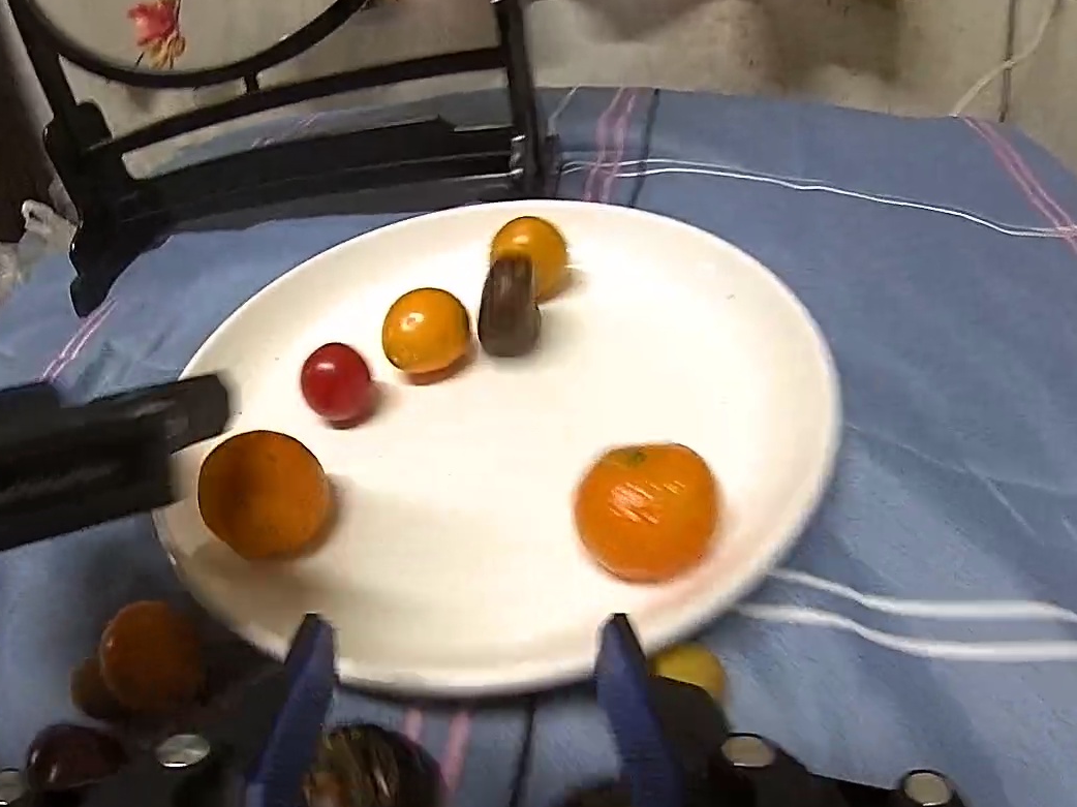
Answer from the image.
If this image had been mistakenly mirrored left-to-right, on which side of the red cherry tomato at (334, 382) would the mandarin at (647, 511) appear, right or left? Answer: left
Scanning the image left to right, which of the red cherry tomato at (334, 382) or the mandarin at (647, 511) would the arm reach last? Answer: the mandarin
